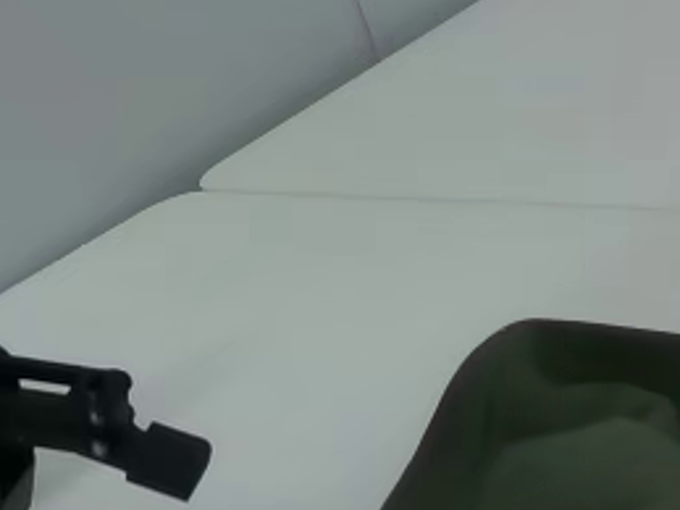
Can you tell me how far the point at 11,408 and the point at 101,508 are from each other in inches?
5.83

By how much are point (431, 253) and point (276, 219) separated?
0.15 meters

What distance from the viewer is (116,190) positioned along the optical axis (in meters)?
0.95

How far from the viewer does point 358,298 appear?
685 millimetres

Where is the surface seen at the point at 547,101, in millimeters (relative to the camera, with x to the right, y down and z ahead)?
(107, -80, 844)

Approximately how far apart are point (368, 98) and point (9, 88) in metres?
0.22

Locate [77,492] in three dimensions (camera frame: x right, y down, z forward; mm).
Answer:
(-101, 92, 611)

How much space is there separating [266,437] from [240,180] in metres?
0.36

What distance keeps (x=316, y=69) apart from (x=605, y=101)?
276 millimetres

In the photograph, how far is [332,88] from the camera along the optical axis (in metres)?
1.04

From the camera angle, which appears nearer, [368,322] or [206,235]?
[368,322]

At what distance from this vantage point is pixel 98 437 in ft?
1.50

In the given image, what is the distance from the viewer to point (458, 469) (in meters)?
0.50

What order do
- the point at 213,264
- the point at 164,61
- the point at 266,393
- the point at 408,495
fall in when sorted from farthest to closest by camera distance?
the point at 164,61 > the point at 213,264 > the point at 266,393 > the point at 408,495

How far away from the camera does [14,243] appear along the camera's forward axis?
906 mm

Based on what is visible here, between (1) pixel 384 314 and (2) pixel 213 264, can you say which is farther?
(2) pixel 213 264

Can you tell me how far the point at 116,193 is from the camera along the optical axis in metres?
0.95

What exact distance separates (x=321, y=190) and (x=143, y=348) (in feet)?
0.53

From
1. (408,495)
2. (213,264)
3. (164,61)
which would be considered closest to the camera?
(408,495)

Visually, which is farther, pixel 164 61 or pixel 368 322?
pixel 164 61

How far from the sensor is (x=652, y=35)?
34.44 inches

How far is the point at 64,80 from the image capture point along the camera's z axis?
91.9 centimetres

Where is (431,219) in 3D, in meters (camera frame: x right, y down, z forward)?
(0.042, -0.017, 0.745)
